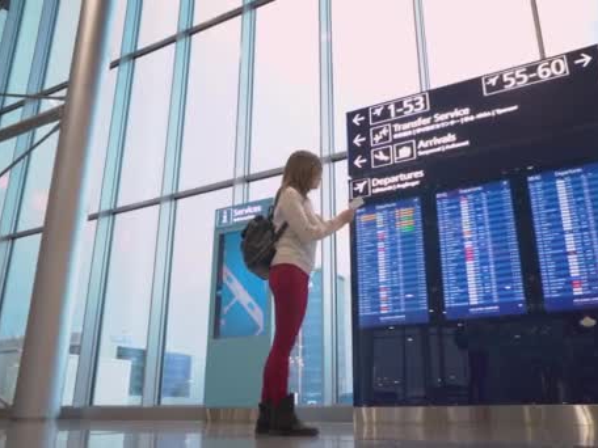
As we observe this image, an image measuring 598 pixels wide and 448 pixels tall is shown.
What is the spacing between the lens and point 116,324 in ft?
17.8

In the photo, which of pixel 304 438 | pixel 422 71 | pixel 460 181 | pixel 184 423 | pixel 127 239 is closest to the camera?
pixel 304 438

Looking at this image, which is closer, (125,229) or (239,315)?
(239,315)

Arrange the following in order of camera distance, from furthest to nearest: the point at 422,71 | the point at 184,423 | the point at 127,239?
the point at 127,239 → the point at 422,71 → the point at 184,423

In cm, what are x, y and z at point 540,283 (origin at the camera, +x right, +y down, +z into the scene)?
(116, 29, 246)

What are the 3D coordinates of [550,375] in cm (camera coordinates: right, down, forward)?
(115, 69, 234)

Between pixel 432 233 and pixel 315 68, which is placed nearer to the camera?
pixel 432 233

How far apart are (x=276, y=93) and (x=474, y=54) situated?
1.91 meters

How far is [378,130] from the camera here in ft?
10.5

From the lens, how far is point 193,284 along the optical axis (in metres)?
5.04

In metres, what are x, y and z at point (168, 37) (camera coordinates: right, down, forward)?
(-1.59, -2.28, 6.34)

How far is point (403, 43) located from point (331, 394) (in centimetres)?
299

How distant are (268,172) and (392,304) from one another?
2286 millimetres

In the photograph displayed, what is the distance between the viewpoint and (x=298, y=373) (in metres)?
3.97

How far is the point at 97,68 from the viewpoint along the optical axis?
17.3ft

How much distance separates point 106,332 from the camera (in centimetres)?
544

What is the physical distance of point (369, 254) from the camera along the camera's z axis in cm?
303

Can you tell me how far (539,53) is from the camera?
3722 millimetres

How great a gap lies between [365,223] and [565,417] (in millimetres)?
1427

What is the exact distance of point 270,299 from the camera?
140 inches

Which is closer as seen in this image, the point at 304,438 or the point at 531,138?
the point at 304,438

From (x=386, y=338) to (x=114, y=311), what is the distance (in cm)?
359

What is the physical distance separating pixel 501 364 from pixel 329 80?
309cm
